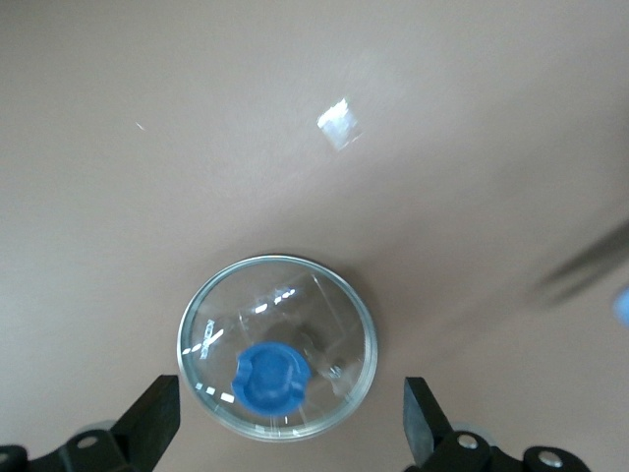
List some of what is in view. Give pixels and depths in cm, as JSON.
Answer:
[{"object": "lid", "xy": [277, 359], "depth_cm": 27.5}]

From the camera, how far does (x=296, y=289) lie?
12.67 inches

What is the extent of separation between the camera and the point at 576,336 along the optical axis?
324 mm

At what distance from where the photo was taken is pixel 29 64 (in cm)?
29.7

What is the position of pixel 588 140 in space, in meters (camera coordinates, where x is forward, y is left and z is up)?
(0.299, -0.214, 0.079)

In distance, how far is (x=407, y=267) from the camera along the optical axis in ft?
1.044

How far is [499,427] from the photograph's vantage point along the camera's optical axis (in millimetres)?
339

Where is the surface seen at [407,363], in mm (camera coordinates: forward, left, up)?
(332, -78, -107)

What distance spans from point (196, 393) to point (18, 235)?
0.203 metres

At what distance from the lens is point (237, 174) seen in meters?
0.308

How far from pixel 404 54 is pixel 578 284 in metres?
0.237

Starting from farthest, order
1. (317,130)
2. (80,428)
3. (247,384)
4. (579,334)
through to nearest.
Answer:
(80,428) → (579,334) → (317,130) → (247,384)

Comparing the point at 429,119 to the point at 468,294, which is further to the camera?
the point at 468,294

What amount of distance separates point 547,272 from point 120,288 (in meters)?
0.363

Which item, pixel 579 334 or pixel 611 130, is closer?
pixel 611 130

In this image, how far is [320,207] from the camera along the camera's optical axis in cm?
31.1

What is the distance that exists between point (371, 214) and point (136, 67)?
22.0 cm

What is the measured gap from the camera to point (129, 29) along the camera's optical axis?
292mm
